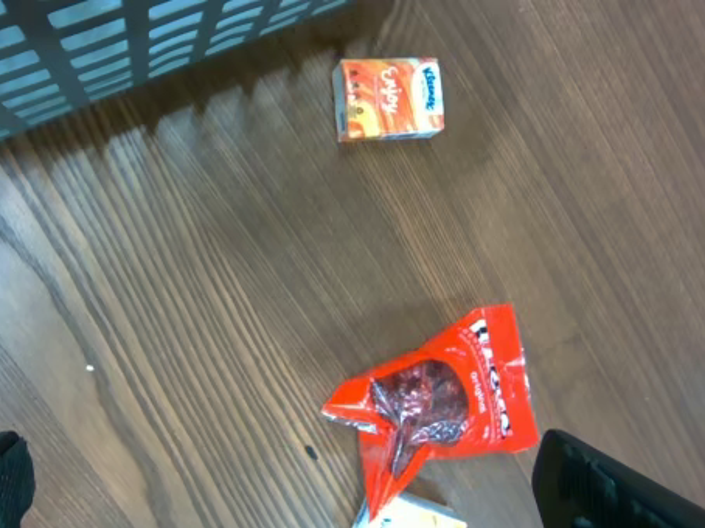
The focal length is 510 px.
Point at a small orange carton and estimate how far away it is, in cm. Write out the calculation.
Position in the image: (387, 87)
Opposite edges: (335, 100), (442, 96)
Apparent size = sqrt((442 - 335)^2 + (100 - 96)^2) = 107 px
Actual size: about 7.7 cm
Distance = focal length * actual size / apparent size = 510 * 7.7 / 107 = 36.7 cm
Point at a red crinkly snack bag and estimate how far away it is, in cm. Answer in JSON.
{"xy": [440, 404], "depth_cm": 34.2}
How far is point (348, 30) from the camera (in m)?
0.369
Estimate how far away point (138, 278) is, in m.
0.342
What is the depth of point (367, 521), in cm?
35.0
